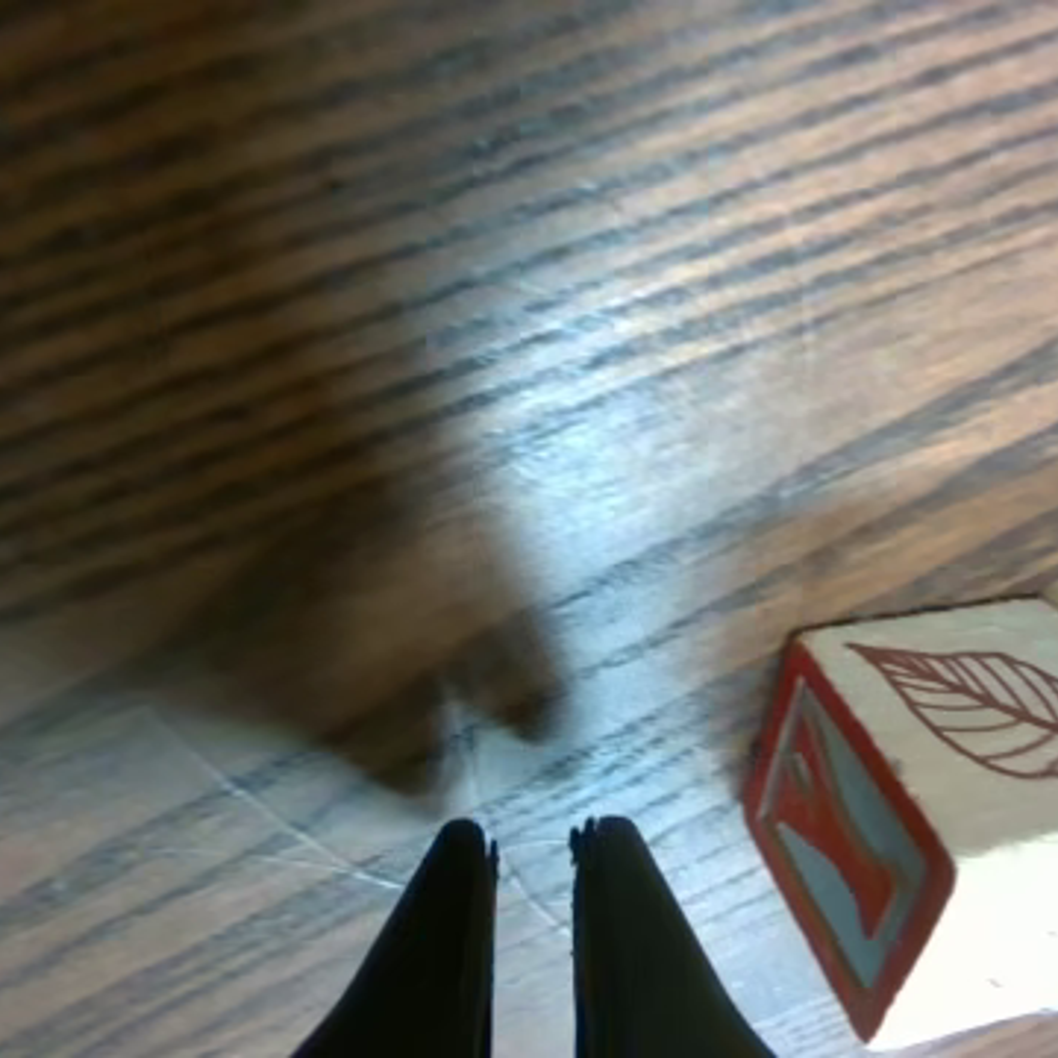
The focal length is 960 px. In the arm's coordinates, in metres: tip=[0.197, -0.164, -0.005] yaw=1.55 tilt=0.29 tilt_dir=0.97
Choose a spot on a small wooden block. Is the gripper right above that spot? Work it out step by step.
Small wooden block: at (1000, 821)
Going straight down, the gripper lands at: (495, 803)
Gap right in the picture: about 0.037 m
Gap up in the picture: about 0.019 m
Picture right, in the arm's axes = (cos(yaw), sin(yaw)) = (cos(1.55), sin(1.55)) = (0.021, 1.000)
Picture up, in the arm's axes = (-sin(yaw), cos(yaw)) = (-1.000, 0.021)
Move = gap right * picture right + gap up * picture up = 0.037 * (0.021, 1.000) + 0.019 * (-1.000, 0.021) = (-0.018, 0.037) m
Target = tip + move = (0.197, -0.164) + (-0.018, 0.037) = (0.179, -0.127) m
Distance to move = sqrt((-0.018)^2 + 0.037^2) = 0.041 m
Lined up (within 0.02 m)? 0.041 >= 0.02, so no
